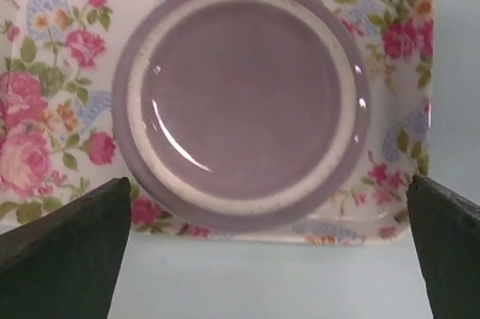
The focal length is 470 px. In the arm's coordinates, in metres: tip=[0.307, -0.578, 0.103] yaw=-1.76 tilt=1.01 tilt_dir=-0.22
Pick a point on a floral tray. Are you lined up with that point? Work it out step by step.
Floral tray: at (42, 22)
Going straight down, the gripper lands at: (269, 189)
Error right in the picture: about -0.109 m
Error up in the picture: about 0.083 m
Picture right, in the arm's axes = (cos(yaw), sin(yaw)) = (cos(-1.76), sin(-1.76)) = (-0.188, -0.982)
Picture up, in the arm's axes = (-sin(yaw), cos(yaw)) = (0.982, -0.188)
Move = error right * picture right + error up * picture up = -0.109 * (-0.188, -0.982) + 0.083 * (0.982, -0.188) = (0.102, 0.091) m
Goal = tip + move = (0.307, -0.578) + (0.102, 0.091) = (0.409, -0.487) m
Length of the move = sqrt(0.102^2 + 0.091^2) = 0.137 m
Lined up (within 0.02 m)? 0.137 >= 0.02, so no
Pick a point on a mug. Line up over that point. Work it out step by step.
Mug: at (241, 112)
Going straight down, the gripper lands at: (269, 189)
Error right in the picture: about -0.009 m
Error up in the picture: about 0.024 m
Picture right, in the arm's axes = (cos(yaw), sin(yaw)) = (cos(-1.76), sin(-1.76)) = (-0.188, -0.982)
Picture up, in the arm's axes = (-sin(yaw), cos(yaw)) = (0.982, -0.188)
Move = error right * picture right + error up * picture up = -0.009 * (-0.188, -0.982) + 0.024 * (0.982, -0.188) = (0.025, 0.004) m
Goal = tip + move = (0.307, -0.578) + (0.025, 0.004) = (0.332, -0.574) m
Length of the move = sqrt(0.025^2 + 0.004^2) = 0.025 m
Lined up before moving (within 0.02 m)? 0.025 >= 0.02, so no
